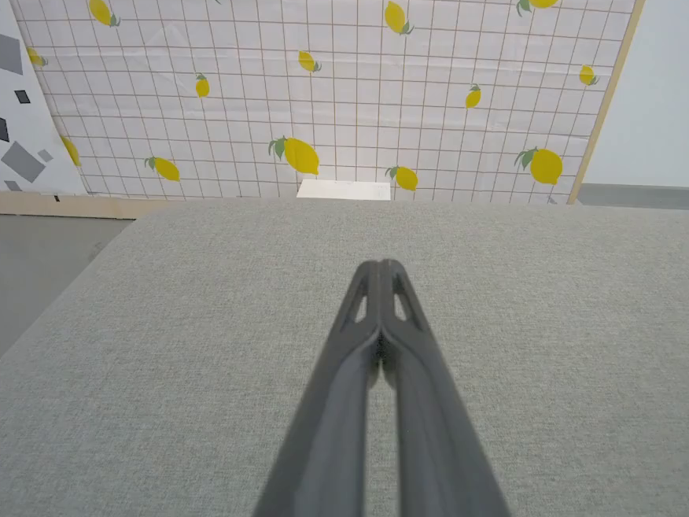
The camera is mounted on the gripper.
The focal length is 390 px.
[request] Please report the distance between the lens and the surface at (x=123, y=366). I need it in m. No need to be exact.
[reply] Looks like 0.25 m.
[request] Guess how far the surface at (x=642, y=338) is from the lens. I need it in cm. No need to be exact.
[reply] Depth: 24 cm.
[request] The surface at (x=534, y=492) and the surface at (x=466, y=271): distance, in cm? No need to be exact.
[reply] Estimated: 16 cm.
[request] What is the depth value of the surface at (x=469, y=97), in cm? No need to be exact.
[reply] Roughly 75 cm.
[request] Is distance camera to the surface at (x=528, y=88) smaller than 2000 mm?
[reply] yes
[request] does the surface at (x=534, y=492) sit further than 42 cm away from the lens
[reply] no
